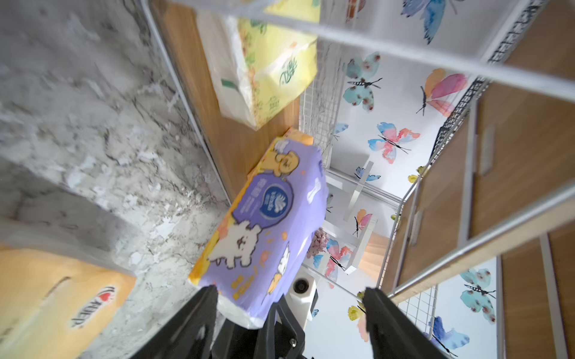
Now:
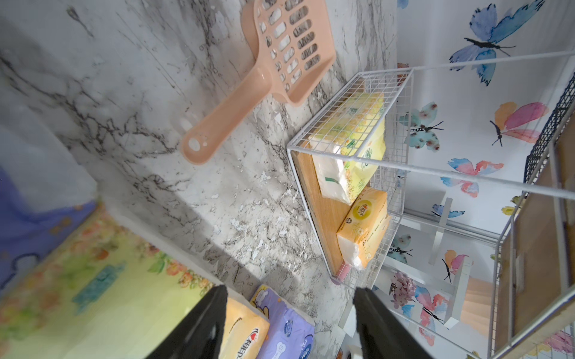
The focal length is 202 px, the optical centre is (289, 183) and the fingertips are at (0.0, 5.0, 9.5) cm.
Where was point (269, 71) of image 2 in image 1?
out of view
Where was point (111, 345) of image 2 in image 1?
out of view
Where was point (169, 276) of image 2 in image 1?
out of view
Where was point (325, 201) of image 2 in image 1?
[229, 126]
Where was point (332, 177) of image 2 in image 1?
[230, 78]
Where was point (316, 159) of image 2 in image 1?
[204, 38]
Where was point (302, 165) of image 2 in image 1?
[180, 49]
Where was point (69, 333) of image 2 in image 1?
out of view
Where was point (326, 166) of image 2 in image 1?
[220, 55]
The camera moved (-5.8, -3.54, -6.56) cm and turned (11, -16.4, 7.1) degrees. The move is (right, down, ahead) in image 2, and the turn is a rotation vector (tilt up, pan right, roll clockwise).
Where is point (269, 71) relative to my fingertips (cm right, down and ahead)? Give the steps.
In image 1: out of view, so can't triangulate
Estimated depth ≈ 16.5 cm
Right of the camera ≈ -1.7 cm
Down from the camera ≈ -8.5 cm
From the fingertips = (right, down, depth) - fingertips = (-1.7, -8.5, 16.5) - (0.0, 5.0, 9.5) = (-1.7, -13.5, 7.0) cm
If I closed now, would that point be between the fingertips? no
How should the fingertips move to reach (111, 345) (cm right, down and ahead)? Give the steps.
In image 1: out of view, so can't triangulate
Estimated depth ≈ 9.3 cm
Right of the camera ≈ -8.3 cm
Down from the camera ≈ 7.0 cm
From the fingertips = (right, down, depth) - fingertips = (-8.3, 7.0, 9.3) - (0.0, 5.0, 9.5) = (-8.3, 2.0, -0.2) cm
If I closed now, would that point be between the fingertips? no
